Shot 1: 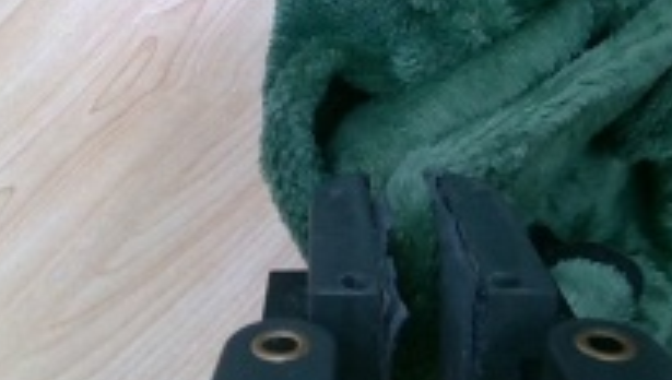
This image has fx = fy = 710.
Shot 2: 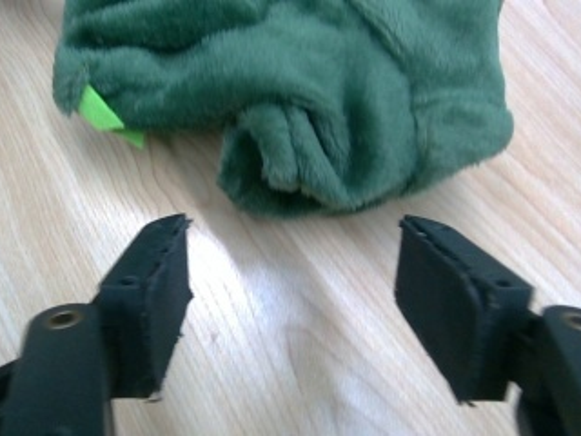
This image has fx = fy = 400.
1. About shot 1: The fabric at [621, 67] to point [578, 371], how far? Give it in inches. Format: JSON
{"estimate_in": 2.2}
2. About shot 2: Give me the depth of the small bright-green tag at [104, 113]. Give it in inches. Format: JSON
{"estimate_in": 4.6}
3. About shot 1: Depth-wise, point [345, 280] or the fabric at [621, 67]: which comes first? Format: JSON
{"estimate": "point [345, 280]"}
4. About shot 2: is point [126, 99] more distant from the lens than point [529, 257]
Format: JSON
{"estimate": false}
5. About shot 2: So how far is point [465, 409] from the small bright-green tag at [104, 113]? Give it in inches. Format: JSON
{"estimate_in": 6.0}
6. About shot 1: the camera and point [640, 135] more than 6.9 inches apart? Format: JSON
{"estimate": false}
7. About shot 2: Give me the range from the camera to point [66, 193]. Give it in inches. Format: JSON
{"estimate_in": 5.4}
